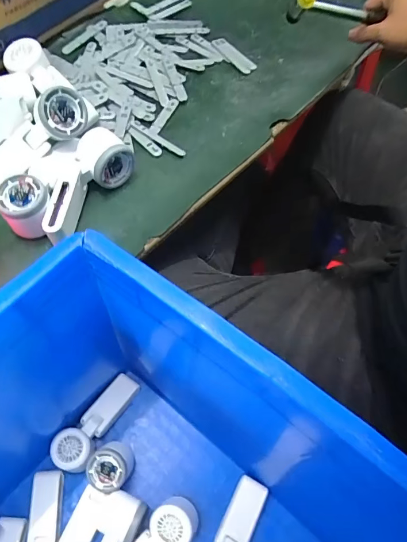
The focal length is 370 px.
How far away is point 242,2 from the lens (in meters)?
0.77

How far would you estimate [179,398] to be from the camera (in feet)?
1.89

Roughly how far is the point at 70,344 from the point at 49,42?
494 mm

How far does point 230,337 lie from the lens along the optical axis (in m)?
0.29

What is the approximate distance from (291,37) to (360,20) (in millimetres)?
127

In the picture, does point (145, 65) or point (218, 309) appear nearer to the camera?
point (218, 309)

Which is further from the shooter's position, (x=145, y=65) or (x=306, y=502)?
(x=145, y=65)

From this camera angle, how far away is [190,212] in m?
0.49

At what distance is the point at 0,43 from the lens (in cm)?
55.4

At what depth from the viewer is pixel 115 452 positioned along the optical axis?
0.51 m

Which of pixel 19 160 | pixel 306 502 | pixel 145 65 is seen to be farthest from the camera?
pixel 145 65

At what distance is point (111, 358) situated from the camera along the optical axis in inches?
23.61

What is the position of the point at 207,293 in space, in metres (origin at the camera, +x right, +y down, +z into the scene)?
(0.003, 0.031, 0.485)

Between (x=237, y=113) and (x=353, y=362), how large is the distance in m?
0.40

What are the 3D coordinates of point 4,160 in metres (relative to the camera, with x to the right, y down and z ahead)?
(-0.247, -0.135, 0.456)

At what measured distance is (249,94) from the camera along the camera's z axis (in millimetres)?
630

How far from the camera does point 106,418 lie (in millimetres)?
559

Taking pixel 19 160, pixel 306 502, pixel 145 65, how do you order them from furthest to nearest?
pixel 145 65 > pixel 306 502 > pixel 19 160

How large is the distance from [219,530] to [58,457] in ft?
0.82

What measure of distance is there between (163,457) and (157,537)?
113mm

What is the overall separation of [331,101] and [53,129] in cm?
54.2

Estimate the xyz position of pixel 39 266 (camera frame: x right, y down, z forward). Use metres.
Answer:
(-0.143, -0.004, 0.315)

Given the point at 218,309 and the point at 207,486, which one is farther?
the point at 207,486
